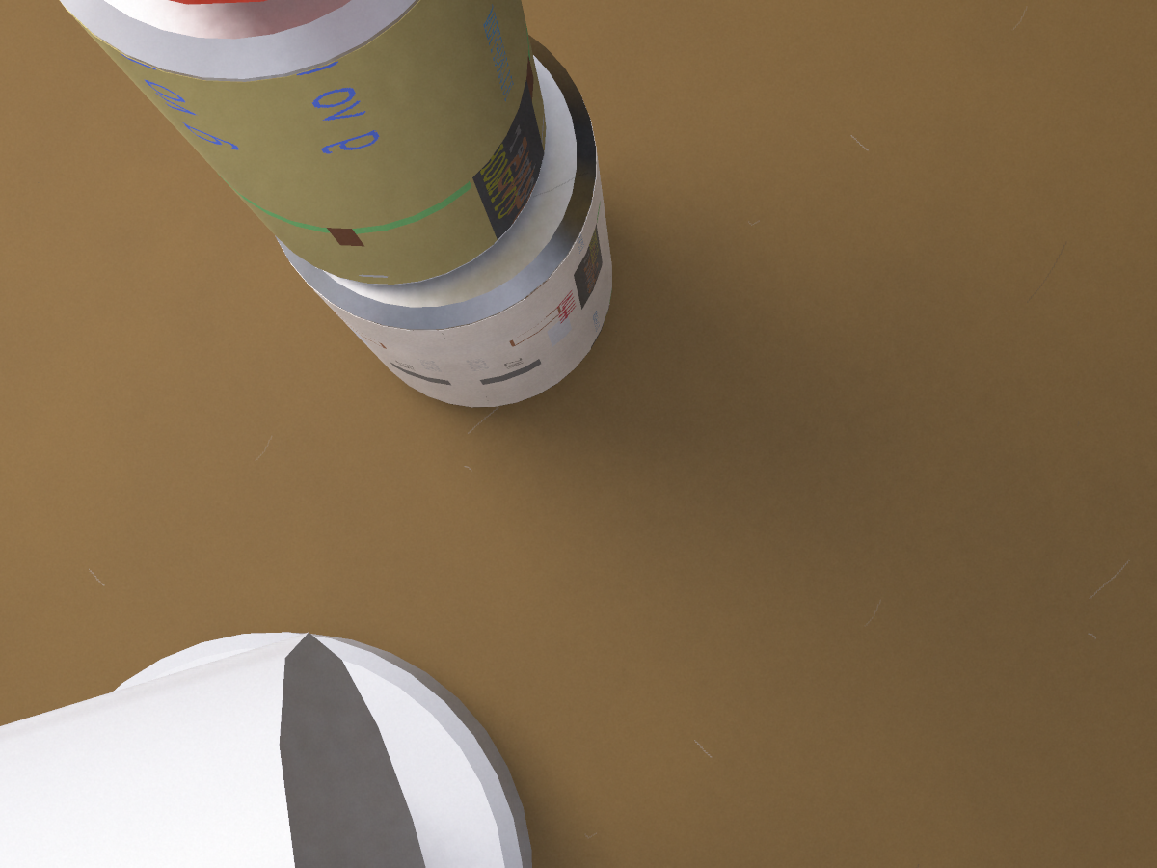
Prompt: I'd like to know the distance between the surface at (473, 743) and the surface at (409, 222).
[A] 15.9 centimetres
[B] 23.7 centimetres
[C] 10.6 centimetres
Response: [A] 15.9 centimetres

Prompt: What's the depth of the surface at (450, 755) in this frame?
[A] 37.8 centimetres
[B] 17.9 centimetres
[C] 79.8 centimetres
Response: [A] 37.8 centimetres

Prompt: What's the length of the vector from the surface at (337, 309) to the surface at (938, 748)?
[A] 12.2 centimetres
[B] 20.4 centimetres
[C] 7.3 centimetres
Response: [B] 20.4 centimetres

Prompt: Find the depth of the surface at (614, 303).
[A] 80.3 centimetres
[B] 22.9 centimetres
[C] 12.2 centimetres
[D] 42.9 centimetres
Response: [D] 42.9 centimetres

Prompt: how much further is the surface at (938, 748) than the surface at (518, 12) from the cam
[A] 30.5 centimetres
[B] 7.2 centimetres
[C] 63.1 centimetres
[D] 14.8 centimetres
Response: [D] 14.8 centimetres

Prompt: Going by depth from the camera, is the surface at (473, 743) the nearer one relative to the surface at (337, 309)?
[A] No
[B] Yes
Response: [A] No

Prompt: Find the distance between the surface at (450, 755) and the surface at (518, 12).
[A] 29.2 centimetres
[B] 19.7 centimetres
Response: [B] 19.7 centimetres

